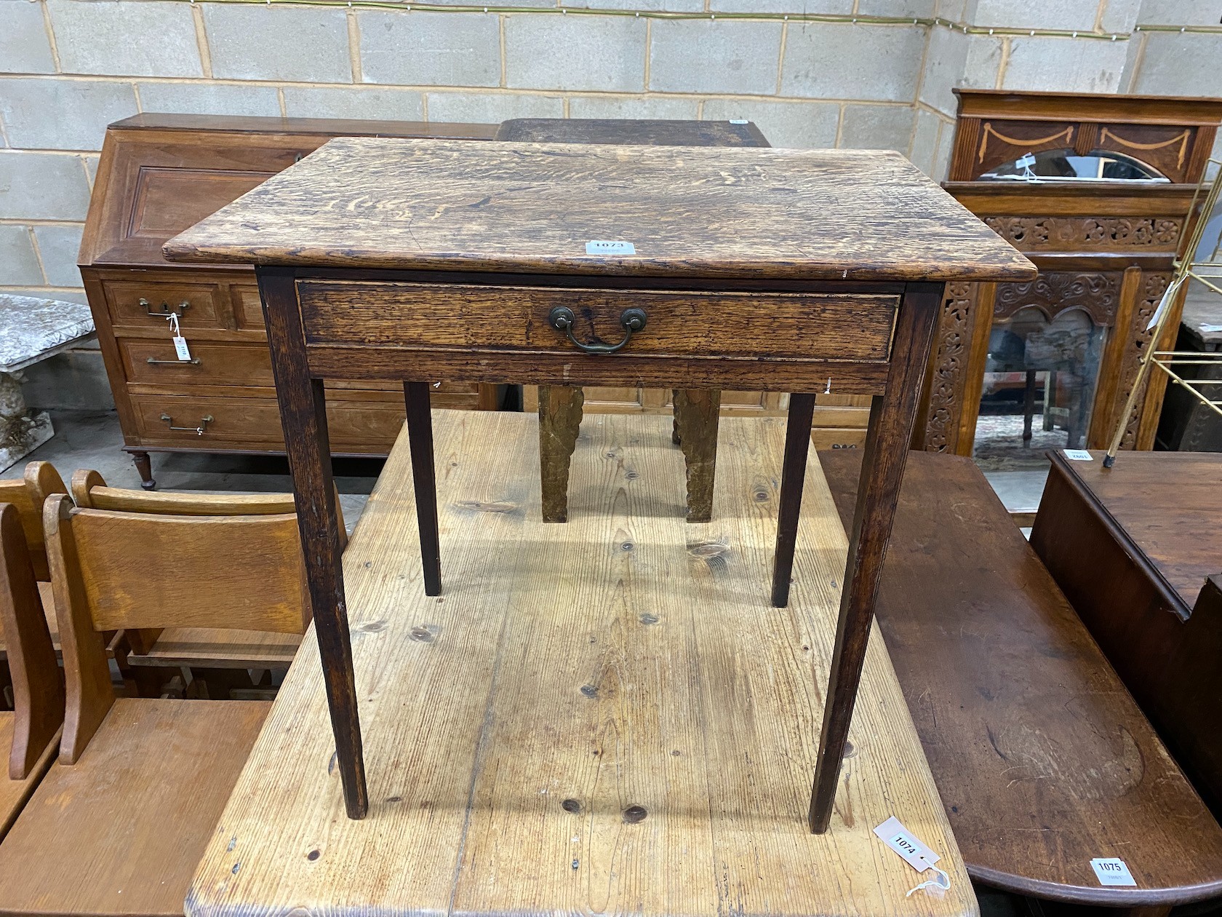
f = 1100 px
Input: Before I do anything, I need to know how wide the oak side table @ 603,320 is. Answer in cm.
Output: 81.2 centimetres
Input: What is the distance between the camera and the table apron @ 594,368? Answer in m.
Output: 1.044 metres
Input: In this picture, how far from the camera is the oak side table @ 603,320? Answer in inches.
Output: 40.1 inches
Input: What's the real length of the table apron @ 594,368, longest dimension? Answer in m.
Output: 0.546 metres
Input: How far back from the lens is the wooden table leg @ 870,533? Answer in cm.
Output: 110.4 centimetres
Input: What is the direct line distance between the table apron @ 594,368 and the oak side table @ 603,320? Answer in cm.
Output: 5.0 centimetres
